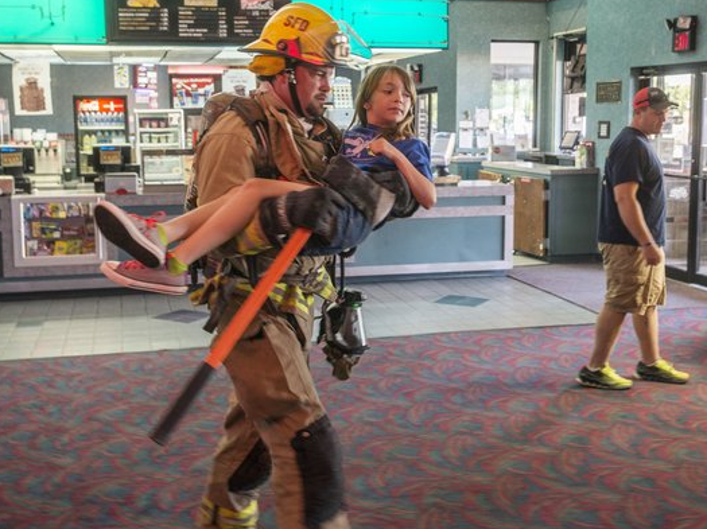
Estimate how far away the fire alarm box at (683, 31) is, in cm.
755.5
